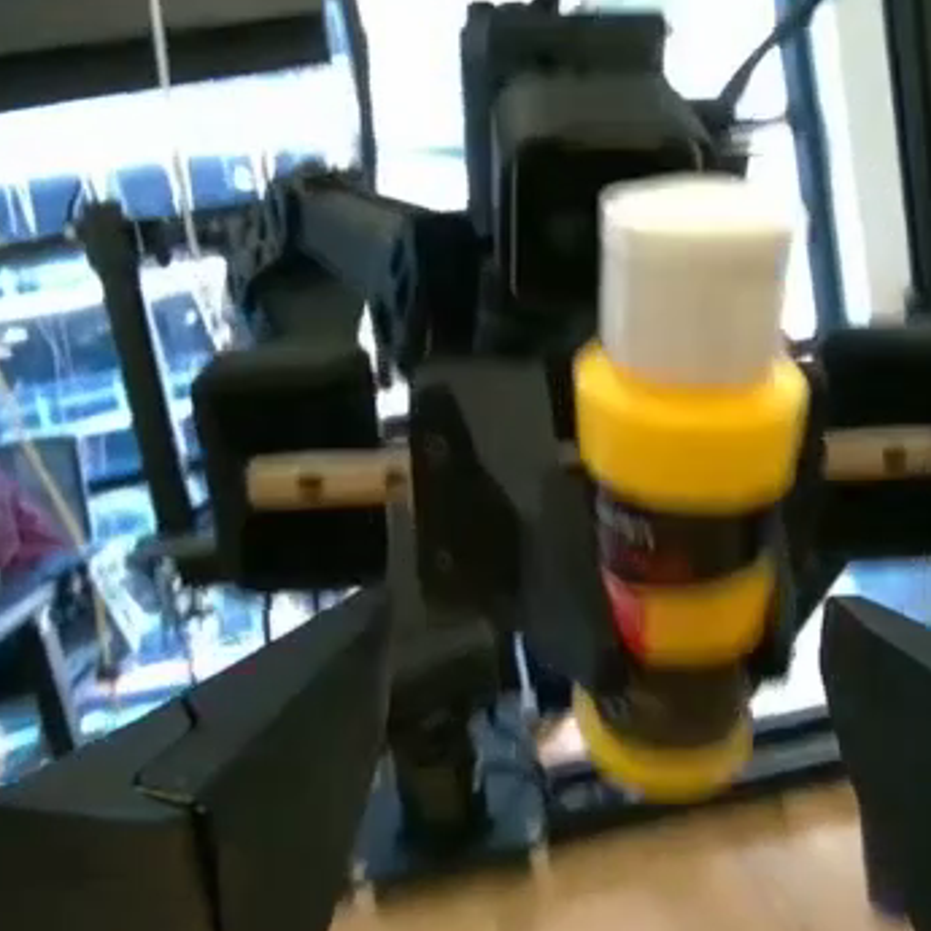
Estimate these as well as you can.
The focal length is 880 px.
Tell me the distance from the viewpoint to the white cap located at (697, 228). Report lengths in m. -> Approx. 0.109 m
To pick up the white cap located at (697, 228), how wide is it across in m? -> Approx. 0.023 m
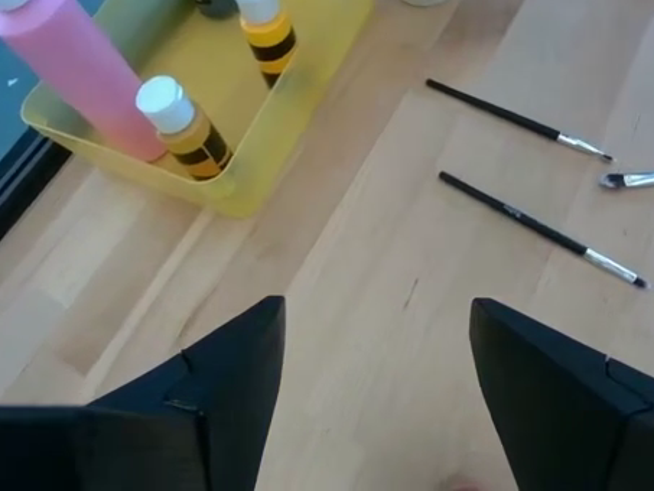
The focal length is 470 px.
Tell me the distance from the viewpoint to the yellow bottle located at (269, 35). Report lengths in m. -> Approx. 0.315 m
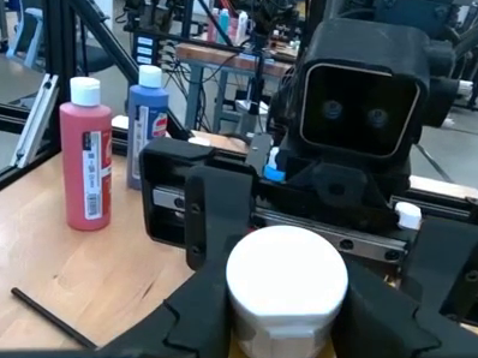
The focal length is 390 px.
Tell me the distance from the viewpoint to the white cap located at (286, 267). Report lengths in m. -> Approx. 0.089 m
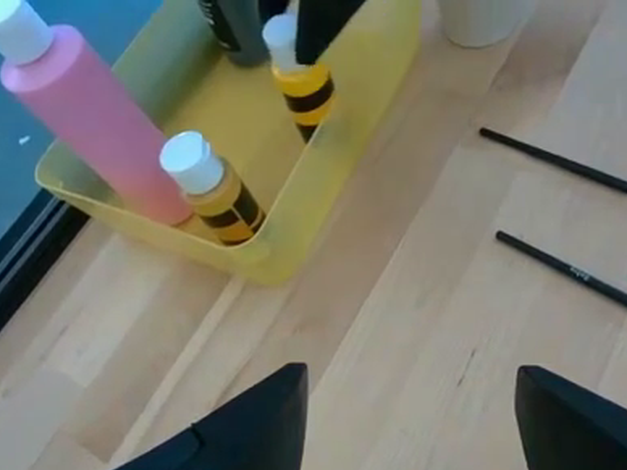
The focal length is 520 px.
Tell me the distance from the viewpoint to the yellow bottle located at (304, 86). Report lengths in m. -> Approx. 0.321 m
